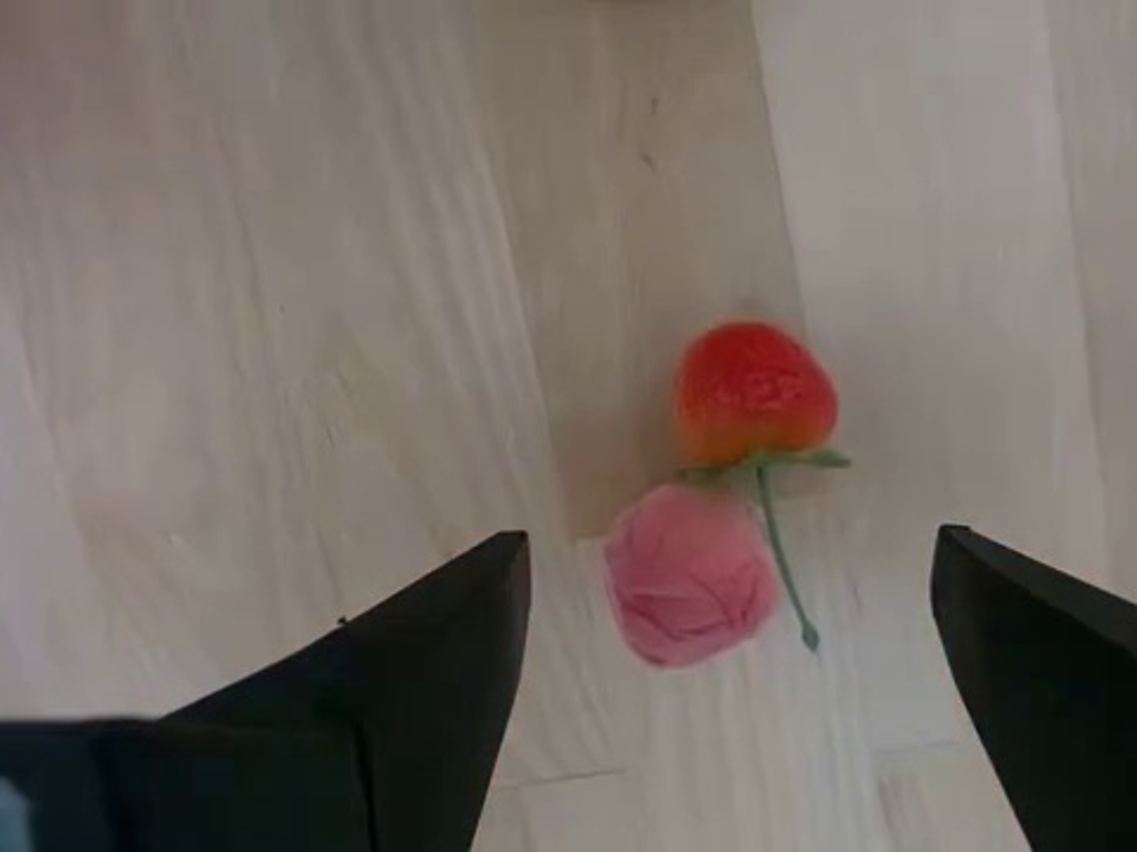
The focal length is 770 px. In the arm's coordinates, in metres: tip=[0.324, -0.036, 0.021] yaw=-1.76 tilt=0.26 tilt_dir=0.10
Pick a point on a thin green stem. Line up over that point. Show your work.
Thin green stem: pixel (763, 488)
Going straight down, the gripper lands at: (727, 539)
Error right in the picture ≈ 0.006 m
Error up in the picture ≈ 0.005 m
Picture right, in the arm's axes = (cos(yaw), sin(yaw)) = (cos(-1.76), sin(-1.76)) = (-0.188, -0.982)
Picture up, in the arm's axes = (-sin(yaw), cos(yaw)) = (0.982, -0.188)
Move = error right × picture right + error up × picture up = 0.006 × (-0.188, -0.982) + 0.005 × (0.982, -0.188) = (0.004, -0.007) m
New position = tip + move = (0.324, -0.036) + (0.004, -0.007) = (0.328, -0.043) m
Length of the move = √(0.004² + (-0.007)²) = 0.008 m
Lined up before moving (within 0.02 m)? 0.008 < 0.02, so yes
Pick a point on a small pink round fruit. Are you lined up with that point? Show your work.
Small pink round fruit: pixel (685, 552)
Going straight down, the gripper lands at: (727, 539)
Error right in the picture ≈ -0.007 m
Error up in the picture ≈ -0.002 m
Picture right, in the arm's axes = (cos(yaw), sin(yaw)) = (cos(-1.76), sin(-1.76)) = (-0.188, -0.982)
Picture up, in the arm's axes = (-sin(yaw), cos(yaw)) = (0.982, -0.188)
Move = error right × picture right + error up × picture up = -0.007 × (-0.188, -0.982) + (-0.002) × (0.982, -0.188) = (-0.001, 0.007) m
New position = tip + move = (0.324, -0.036) + (-0.001, 0.007) = (0.323, -0.029) m
Length of the move = √((-0.001)² + 0.007²) = 0.007 m
Lined up (within 0.02 m)? 0.007 < 0.02, so yes
